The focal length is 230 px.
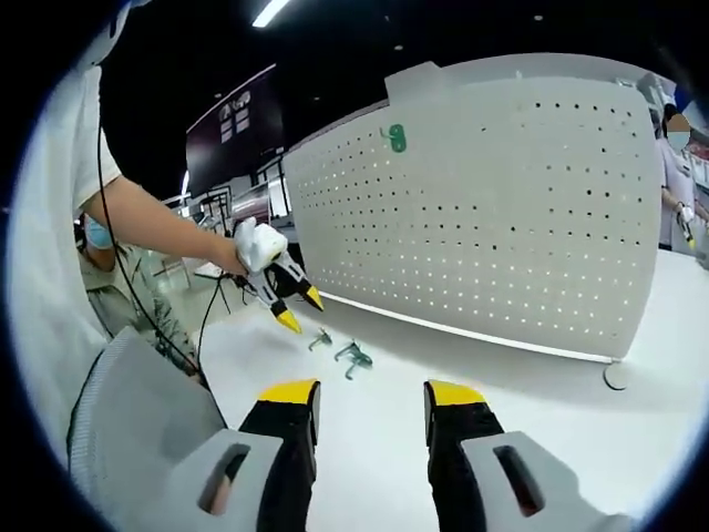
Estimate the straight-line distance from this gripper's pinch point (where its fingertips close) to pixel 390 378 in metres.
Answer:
0.195

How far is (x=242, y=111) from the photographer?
59.1cm

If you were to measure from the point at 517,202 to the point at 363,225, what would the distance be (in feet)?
0.877

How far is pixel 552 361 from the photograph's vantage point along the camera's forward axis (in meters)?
0.241

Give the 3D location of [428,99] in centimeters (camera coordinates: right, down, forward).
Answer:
(8.1, -23.6, 24.8)

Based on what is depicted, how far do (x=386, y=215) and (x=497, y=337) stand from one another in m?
0.266

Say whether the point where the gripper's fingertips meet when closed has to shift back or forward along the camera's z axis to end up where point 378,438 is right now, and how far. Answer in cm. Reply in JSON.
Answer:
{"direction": "forward", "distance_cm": 8.3}

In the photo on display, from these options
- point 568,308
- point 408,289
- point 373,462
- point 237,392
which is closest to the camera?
point 373,462

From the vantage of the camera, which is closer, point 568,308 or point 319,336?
point 568,308

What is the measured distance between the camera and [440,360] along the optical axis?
31.4 cm

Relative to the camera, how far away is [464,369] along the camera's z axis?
28.5 centimetres

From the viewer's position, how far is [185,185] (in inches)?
154.87

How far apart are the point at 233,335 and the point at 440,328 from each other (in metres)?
0.448

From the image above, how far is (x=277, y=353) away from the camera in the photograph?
39.1 centimetres

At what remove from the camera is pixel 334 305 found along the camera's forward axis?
541mm

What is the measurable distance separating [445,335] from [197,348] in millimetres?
540

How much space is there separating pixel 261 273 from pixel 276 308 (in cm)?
6.5

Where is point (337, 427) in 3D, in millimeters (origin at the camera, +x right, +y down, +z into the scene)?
(-36, 182, 232)

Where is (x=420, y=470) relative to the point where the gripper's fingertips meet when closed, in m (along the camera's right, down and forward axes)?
(0.039, 0.137, 0.036)

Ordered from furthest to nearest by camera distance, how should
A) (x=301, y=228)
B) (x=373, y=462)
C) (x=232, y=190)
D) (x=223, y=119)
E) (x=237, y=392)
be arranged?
(x=232, y=190) → (x=223, y=119) → (x=301, y=228) → (x=237, y=392) → (x=373, y=462)

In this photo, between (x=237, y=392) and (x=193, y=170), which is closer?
(x=237, y=392)

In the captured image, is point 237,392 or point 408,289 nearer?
point 237,392

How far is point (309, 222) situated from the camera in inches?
20.71

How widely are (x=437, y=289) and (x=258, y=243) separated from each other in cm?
28.5

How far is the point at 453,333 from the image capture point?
366 millimetres

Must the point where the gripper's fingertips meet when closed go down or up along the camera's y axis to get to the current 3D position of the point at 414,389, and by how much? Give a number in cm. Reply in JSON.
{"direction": "down", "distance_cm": 9.6}

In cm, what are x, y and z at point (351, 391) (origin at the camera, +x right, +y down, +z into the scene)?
(-2.2, 16.0, 28.6)
